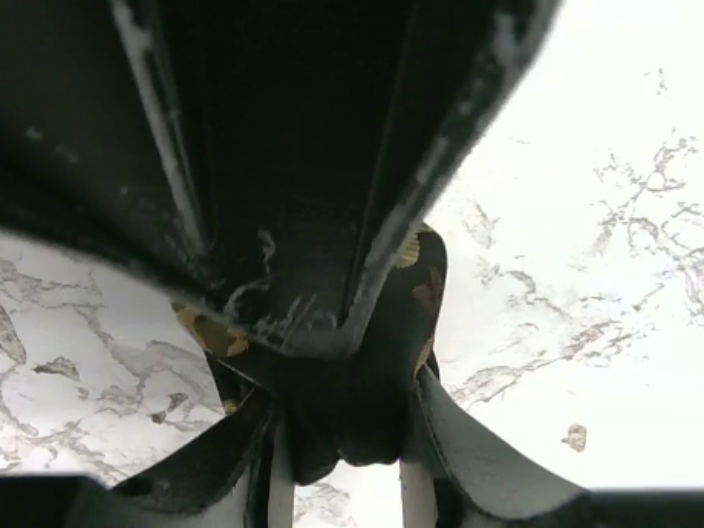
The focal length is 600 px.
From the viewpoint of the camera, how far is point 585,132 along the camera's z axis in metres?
0.143

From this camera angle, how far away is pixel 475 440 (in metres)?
0.091

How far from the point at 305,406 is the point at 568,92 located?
0.092 metres

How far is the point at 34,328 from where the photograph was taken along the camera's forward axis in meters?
0.154

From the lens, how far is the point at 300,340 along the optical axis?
9.6 cm

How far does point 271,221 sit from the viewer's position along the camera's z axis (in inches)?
2.71

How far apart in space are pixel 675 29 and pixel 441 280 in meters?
0.076

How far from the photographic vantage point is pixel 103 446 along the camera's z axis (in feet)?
0.562

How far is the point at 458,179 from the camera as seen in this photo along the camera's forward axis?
0.146 m

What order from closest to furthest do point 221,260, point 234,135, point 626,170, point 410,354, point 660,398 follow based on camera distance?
1. point 234,135
2. point 221,260
3. point 410,354
4. point 626,170
5. point 660,398

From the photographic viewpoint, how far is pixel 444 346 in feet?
0.541

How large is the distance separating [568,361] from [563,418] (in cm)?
2.0

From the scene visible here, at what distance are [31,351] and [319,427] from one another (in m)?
0.086

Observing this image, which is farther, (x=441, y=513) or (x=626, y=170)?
(x=626, y=170)

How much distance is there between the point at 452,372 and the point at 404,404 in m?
0.049

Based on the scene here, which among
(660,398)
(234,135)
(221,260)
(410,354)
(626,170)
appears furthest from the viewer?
(660,398)

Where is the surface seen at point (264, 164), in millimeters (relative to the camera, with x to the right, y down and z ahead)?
(-9, -10, 59)

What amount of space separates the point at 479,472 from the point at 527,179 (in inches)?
3.48

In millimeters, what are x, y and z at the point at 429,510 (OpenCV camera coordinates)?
(10, 33, 78)

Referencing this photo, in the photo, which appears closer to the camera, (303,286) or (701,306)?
(303,286)

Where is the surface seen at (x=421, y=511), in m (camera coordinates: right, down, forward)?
(0.010, 0.037, 0.088)

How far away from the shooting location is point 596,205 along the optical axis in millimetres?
151

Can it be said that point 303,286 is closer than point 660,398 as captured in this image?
Yes
